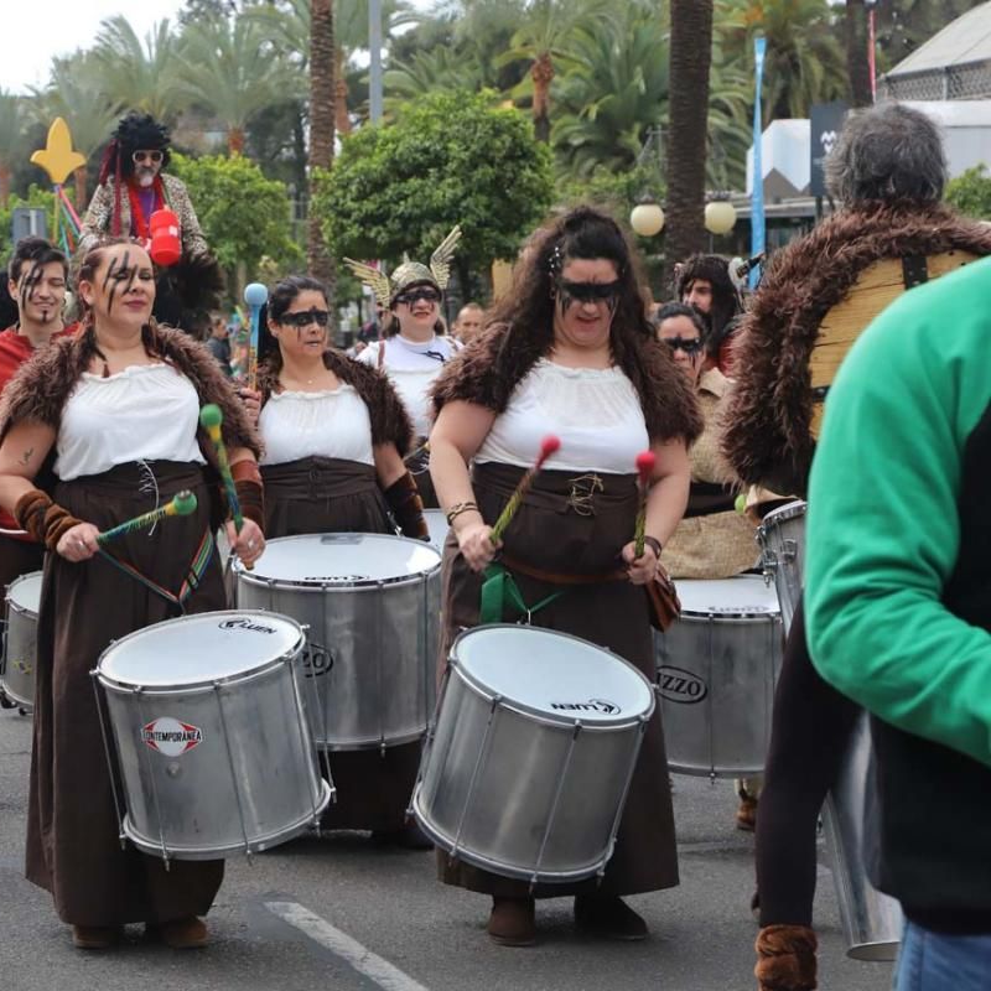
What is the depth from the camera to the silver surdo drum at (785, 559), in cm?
507.8
